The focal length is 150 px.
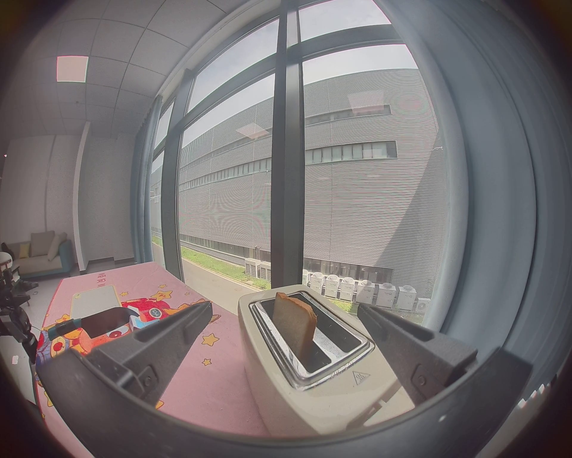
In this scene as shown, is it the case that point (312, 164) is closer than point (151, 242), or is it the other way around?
point (312, 164)

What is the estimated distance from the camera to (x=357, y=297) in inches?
21.03

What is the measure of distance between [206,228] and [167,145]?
111.5 cm

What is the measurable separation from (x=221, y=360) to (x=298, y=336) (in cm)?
24.1

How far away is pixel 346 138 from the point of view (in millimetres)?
517

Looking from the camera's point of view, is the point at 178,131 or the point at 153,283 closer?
the point at 153,283

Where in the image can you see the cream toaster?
[310, 369]

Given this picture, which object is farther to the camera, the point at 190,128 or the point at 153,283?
the point at 190,128

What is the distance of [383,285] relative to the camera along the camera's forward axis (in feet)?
1.584

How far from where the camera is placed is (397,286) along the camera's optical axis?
0.457 m

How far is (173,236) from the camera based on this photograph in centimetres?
140.2

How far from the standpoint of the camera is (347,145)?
1.682 feet

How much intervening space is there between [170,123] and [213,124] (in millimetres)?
846

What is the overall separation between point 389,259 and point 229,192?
2.896 ft

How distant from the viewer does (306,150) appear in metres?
0.601

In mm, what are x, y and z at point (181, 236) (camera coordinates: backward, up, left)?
(-1351, -75, 1033)

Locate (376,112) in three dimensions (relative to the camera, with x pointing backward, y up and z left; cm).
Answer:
(-44.8, 43.8, -33.9)

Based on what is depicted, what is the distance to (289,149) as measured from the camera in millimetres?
567
